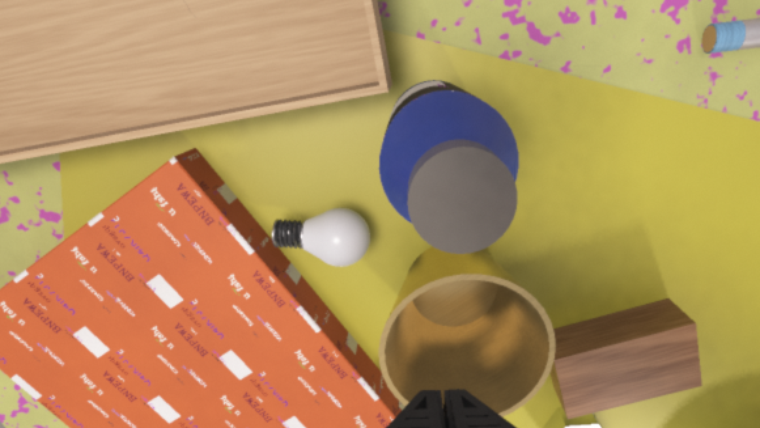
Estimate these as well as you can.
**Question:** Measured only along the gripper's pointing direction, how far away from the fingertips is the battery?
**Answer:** 172 mm

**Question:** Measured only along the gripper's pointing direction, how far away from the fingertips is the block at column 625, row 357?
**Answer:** 145 mm

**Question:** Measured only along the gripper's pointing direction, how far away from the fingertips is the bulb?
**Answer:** 155 mm

